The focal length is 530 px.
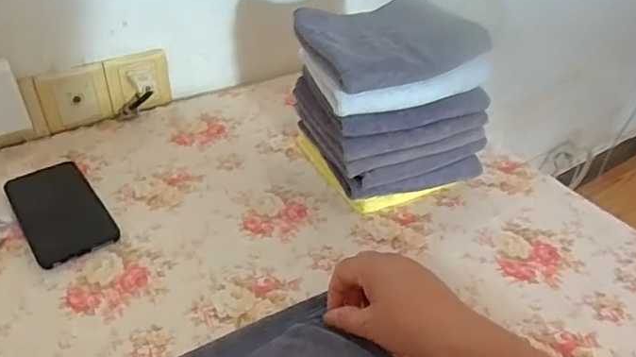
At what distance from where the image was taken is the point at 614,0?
1527 millimetres

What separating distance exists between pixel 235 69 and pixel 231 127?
0.127m

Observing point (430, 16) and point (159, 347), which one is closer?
point (159, 347)

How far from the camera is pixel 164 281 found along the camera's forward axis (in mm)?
523

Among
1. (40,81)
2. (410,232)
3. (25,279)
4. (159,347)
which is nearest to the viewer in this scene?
(159,347)

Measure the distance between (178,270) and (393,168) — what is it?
24.8 cm

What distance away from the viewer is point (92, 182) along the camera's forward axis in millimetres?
638

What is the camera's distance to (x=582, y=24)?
1.518 m

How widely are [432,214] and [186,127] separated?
36.2cm

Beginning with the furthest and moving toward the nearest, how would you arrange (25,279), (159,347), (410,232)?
(410,232) > (25,279) > (159,347)

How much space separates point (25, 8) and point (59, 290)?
35.2 cm

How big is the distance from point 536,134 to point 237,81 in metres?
1.047

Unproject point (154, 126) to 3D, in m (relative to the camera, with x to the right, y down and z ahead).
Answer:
(-0.229, -0.074, 0.747)

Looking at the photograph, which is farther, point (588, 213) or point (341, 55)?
point (588, 213)

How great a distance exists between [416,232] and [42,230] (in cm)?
39.7

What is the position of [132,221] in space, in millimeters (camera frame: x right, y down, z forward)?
(-201, 46, 585)

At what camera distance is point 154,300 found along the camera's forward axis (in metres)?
0.505

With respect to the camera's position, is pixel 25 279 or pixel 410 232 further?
pixel 410 232

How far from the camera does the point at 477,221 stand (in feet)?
1.988

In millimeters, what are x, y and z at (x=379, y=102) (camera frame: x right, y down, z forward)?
(64, -78, 539)

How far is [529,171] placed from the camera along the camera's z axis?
2.195 ft

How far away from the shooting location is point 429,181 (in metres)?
0.619

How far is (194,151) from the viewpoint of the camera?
0.698m
